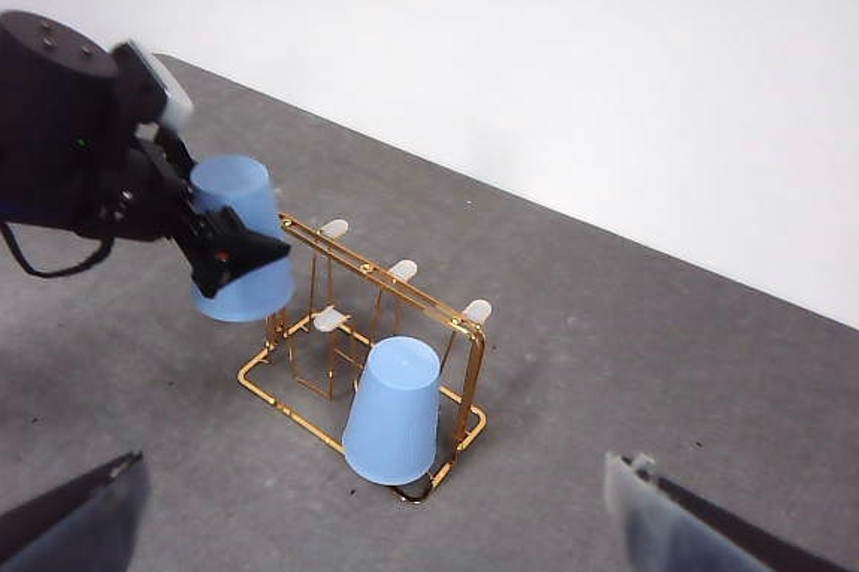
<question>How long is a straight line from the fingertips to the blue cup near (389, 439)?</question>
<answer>about 399 millimetres</answer>
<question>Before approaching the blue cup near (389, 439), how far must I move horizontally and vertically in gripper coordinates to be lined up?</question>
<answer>left by 2 millimetres, then down by 192 millimetres</answer>
